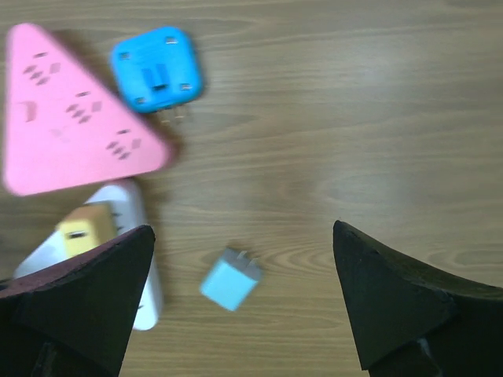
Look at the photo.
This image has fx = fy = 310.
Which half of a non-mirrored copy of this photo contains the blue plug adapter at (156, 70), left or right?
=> left
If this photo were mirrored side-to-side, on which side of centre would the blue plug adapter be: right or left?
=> right
